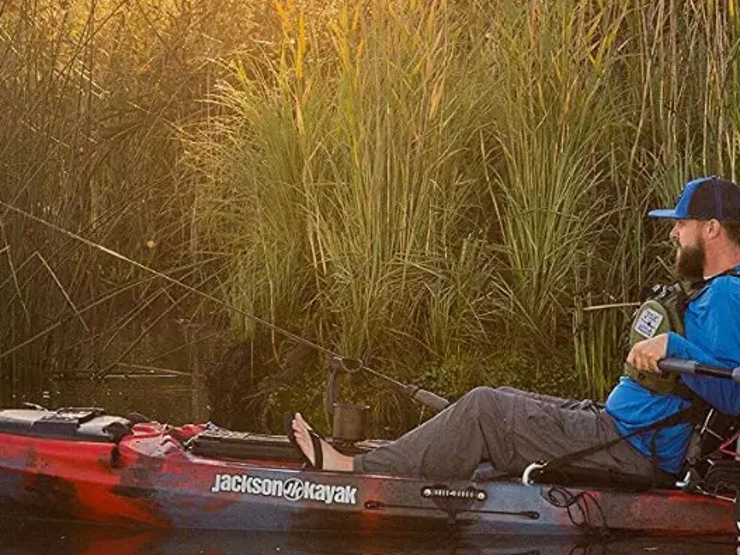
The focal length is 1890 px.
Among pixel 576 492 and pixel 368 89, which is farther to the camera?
pixel 368 89

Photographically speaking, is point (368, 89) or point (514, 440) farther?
point (368, 89)

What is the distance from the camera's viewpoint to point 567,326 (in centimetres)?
1041

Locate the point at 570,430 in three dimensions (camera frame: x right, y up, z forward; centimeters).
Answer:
(76, -58, 716)

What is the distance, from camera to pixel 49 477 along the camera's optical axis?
7.61 m

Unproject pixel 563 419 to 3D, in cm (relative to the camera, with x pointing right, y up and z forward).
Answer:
(74, -54, 716)

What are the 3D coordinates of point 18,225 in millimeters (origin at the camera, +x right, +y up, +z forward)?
(-2034, 299, 11046)

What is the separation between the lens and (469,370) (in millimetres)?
10226

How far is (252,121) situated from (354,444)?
3.76 metres

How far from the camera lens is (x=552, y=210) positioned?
32.9ft

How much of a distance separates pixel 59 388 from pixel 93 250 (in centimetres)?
91

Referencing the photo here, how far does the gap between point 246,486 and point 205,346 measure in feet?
21.8

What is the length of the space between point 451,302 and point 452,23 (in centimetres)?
170

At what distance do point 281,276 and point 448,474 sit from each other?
3775 millimetres

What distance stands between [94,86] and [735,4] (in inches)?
204

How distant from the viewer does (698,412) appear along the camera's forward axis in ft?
23.1

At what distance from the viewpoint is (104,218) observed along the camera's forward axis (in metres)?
12.5

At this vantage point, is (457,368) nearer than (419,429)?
No

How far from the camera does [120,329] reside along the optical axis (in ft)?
41.5

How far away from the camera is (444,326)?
1020 cm

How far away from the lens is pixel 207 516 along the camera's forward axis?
7.49m
